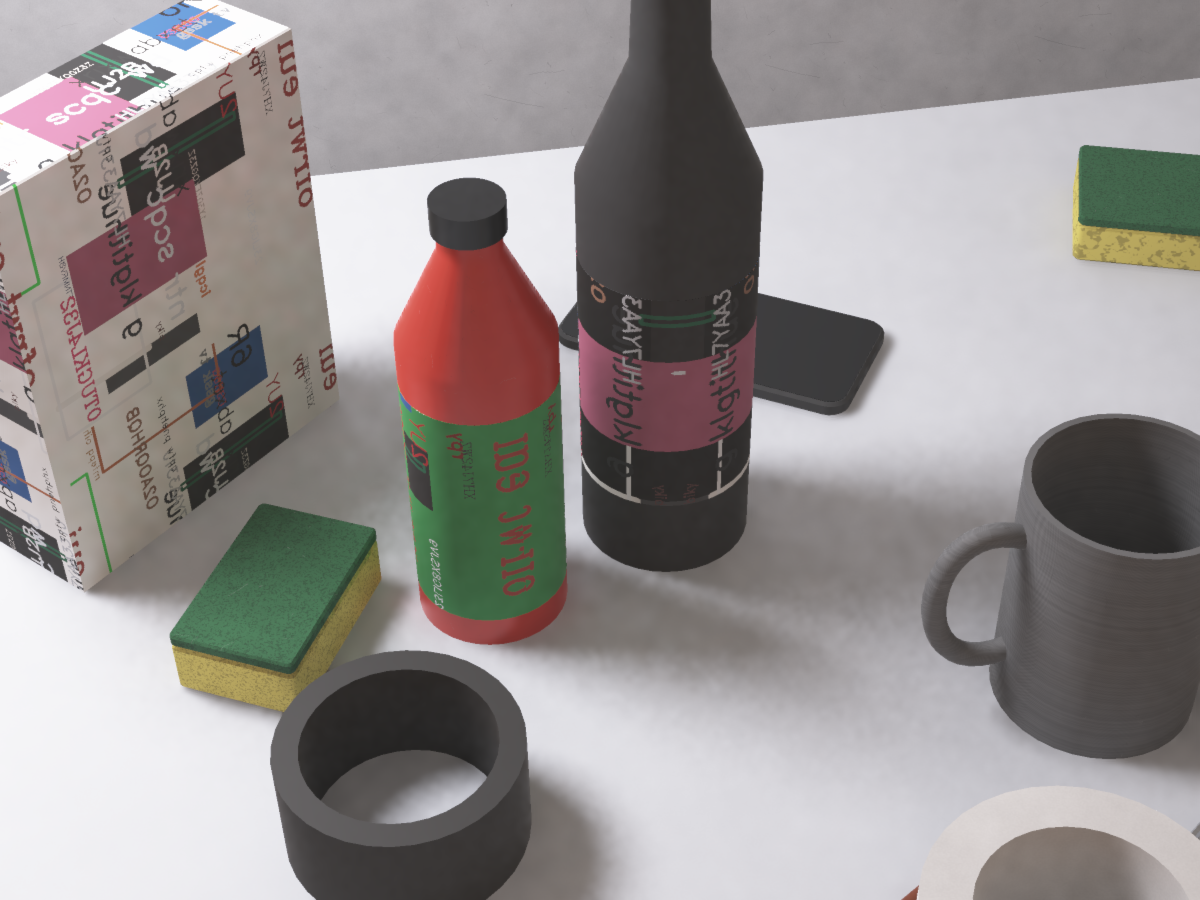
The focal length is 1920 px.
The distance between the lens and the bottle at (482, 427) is 29.5 inches.
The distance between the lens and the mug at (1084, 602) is 28.6 inches.
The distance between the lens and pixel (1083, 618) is 28.8 inches.
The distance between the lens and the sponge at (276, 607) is 31.6 inches.
